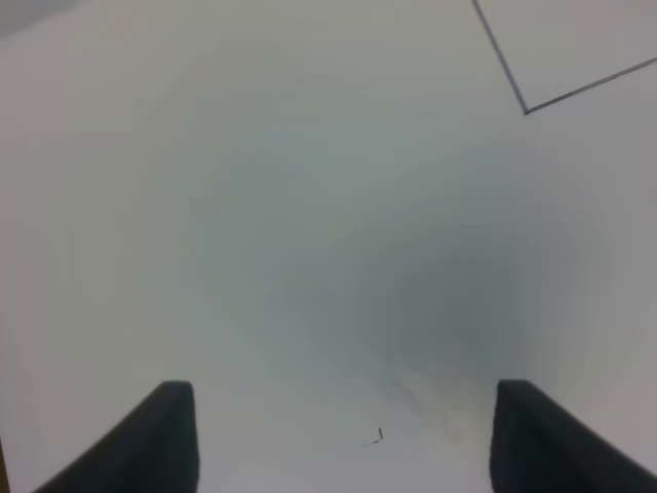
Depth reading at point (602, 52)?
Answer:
approx. 0.425 meters
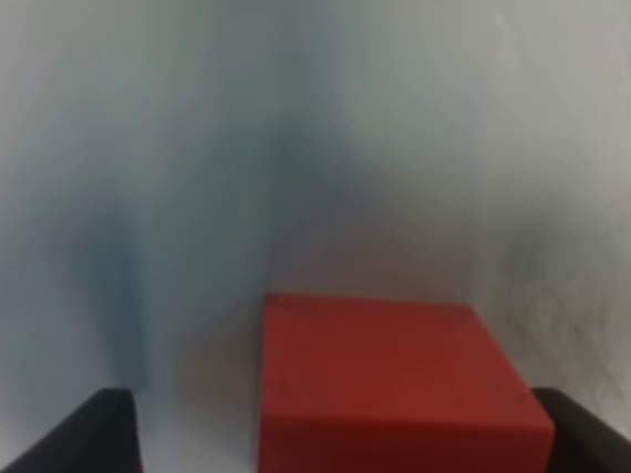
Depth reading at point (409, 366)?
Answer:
approx. 0.109 meters
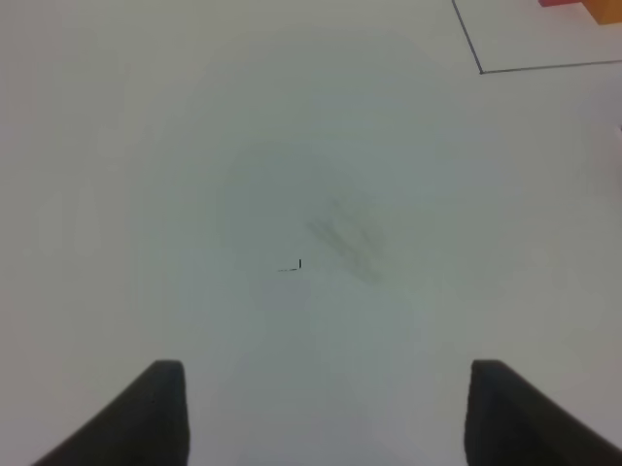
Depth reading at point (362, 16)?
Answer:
approx. 0.553 meters
